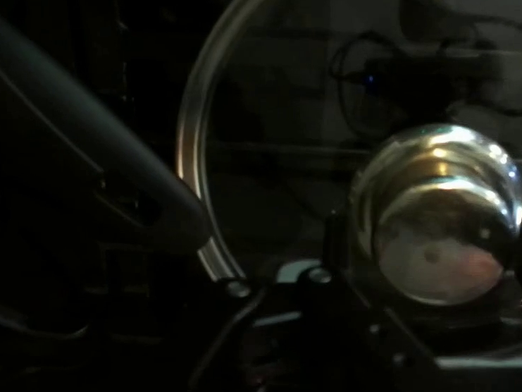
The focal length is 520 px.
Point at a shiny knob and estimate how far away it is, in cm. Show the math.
Position in the image: (435, 191)
Endpoints: (373, 154), (506, 267)
Size in pixels = sqrt((506 - 373)^2 + (267 - 154)^2) = 175 px
Real size ≈ 5.4 cm
Distance = focal length * real size / size in pixels = 520 * 5.4 / 175 = 16.0 cm
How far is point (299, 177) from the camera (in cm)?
23.0
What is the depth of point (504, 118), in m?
0.223
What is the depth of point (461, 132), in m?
0.170
